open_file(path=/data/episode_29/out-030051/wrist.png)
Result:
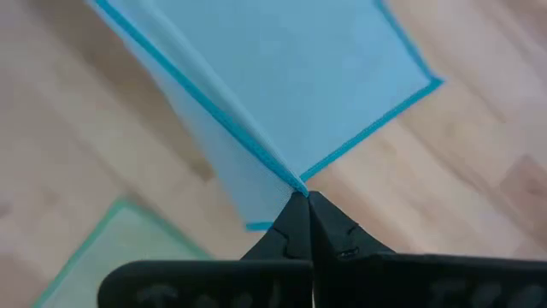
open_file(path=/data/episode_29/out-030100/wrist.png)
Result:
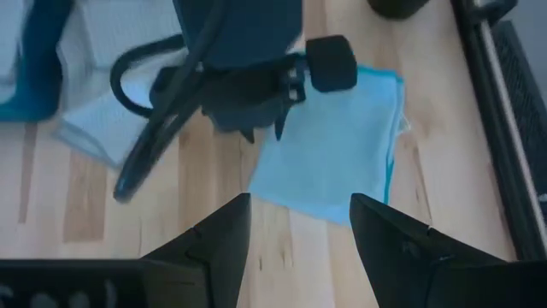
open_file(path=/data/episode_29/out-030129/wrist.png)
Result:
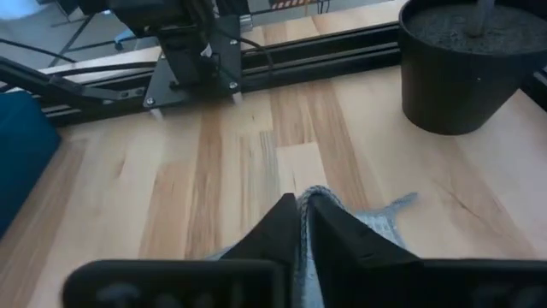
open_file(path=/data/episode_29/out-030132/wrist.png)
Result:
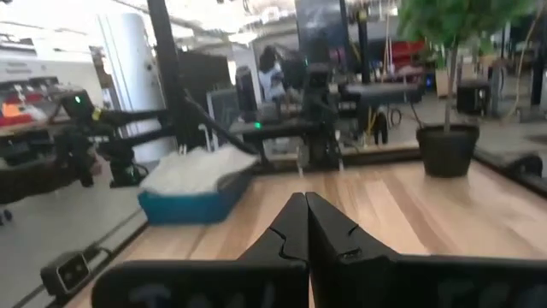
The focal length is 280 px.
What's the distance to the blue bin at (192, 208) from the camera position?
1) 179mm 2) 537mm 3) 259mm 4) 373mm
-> 2
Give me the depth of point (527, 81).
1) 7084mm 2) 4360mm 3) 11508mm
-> 2
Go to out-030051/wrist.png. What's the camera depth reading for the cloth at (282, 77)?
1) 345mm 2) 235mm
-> 2
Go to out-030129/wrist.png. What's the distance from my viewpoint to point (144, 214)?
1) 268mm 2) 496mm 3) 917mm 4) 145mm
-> 1
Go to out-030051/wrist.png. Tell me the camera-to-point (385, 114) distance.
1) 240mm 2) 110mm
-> 1
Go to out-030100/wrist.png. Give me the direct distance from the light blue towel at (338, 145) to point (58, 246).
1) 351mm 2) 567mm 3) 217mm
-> 1
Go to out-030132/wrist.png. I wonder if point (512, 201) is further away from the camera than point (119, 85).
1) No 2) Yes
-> 1
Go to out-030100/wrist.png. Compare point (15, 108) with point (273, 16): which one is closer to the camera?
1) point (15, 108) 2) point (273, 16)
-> 2
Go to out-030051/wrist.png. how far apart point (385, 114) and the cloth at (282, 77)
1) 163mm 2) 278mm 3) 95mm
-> 3
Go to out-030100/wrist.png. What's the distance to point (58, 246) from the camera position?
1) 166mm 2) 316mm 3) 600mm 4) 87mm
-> 2
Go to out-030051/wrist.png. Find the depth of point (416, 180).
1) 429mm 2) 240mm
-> 2
